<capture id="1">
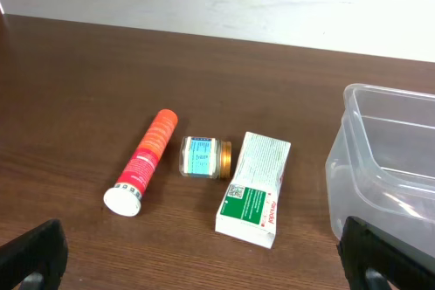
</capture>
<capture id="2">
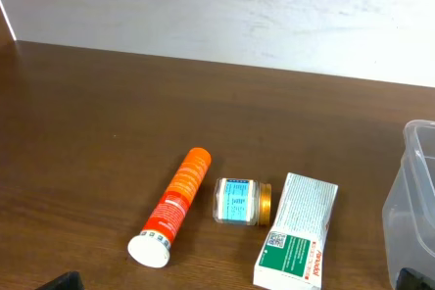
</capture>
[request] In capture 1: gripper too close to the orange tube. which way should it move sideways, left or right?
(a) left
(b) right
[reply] b
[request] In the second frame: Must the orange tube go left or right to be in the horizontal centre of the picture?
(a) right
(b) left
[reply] a
